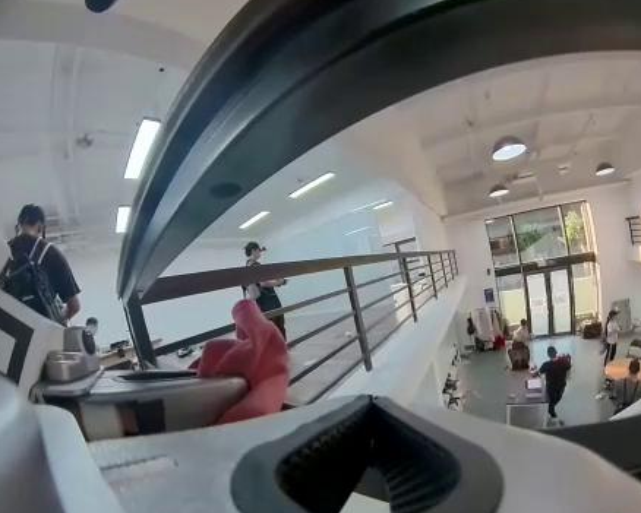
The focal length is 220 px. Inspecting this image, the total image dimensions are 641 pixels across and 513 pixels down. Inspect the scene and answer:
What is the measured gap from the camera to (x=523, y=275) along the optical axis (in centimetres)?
474.7

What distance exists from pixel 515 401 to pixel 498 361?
270.6 cm

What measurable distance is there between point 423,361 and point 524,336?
12.769ft

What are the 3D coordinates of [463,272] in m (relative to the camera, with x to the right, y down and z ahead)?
(4.324, 0.406, 5.750)

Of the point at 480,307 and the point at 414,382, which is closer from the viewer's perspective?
the point at 414,382

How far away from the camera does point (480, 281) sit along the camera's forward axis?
5.42m

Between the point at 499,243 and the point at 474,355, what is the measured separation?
356.9 cm

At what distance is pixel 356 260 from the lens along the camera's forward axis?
5.044 feet

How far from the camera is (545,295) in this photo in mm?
4293

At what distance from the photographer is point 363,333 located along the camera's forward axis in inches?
56.47

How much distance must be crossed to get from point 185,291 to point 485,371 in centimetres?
628.5

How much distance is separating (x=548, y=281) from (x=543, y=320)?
1.26 meters

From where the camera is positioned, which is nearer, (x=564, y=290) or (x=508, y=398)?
(x=508, y=398)

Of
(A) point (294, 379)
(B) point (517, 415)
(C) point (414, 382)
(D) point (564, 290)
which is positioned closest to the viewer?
(A) point (294, 379)

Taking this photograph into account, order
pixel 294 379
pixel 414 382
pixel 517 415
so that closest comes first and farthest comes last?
pixel 294 379
pixel 414 382
pixel 517 415

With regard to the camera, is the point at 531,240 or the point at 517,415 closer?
the point at 517,415

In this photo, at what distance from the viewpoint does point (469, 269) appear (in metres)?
5.65

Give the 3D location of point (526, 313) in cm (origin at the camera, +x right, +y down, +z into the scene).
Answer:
(614.2, 159.4, 462.3)

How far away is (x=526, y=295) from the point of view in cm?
465.5

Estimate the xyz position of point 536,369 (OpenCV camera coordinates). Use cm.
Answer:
(410.2, 212.7, 257.4)

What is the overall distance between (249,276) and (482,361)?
6.56 m

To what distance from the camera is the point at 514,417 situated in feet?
7.28

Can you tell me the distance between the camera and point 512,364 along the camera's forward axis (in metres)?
3.05
